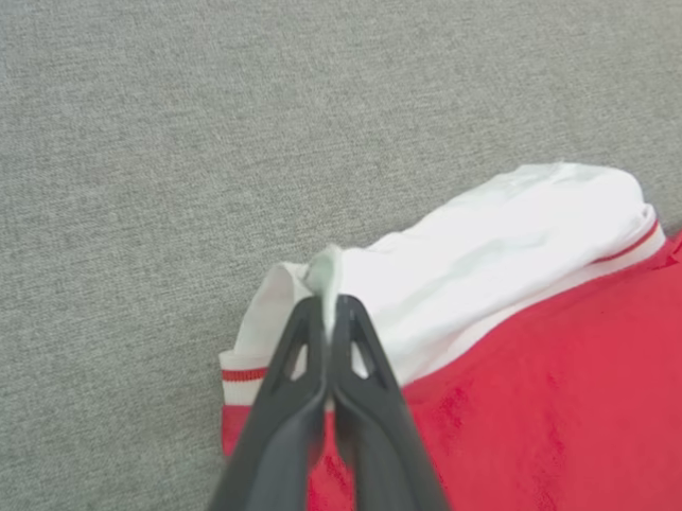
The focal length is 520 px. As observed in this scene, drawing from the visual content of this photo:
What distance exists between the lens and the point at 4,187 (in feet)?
0.565

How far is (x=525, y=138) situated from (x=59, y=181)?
0.192 m

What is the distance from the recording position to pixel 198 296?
0.569 ft

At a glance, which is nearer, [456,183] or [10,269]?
[10,269]

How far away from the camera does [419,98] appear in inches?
9.09

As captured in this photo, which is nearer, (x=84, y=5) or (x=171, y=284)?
(x=171, y=284)

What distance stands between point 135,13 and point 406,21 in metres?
0.124

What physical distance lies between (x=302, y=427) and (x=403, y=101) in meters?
0.184

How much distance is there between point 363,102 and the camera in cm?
22.3

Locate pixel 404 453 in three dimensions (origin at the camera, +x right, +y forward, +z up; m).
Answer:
(0.009, 0.069, -0.027)

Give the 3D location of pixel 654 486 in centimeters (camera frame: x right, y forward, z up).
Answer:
(11.4, 18.7, -8.4)

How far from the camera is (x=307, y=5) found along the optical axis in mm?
242

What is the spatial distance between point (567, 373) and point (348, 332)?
0.134 meters

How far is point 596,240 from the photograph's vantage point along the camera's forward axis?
163 millimetres

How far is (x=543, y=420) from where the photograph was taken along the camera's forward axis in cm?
18.4

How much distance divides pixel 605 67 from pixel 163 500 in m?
0.279

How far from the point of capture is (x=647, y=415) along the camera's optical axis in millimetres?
196

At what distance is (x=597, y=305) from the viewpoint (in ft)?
0.684

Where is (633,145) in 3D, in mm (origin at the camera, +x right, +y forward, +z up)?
(137, 251, 52)

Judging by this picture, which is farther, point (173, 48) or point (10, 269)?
point (173, 48)

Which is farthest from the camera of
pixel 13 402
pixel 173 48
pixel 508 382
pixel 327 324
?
pixel 173 48

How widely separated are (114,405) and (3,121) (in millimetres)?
113

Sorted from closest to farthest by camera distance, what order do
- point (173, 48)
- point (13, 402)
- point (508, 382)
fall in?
1. point (13, 402)
2. point (508, 382)
3. point (173, 48)
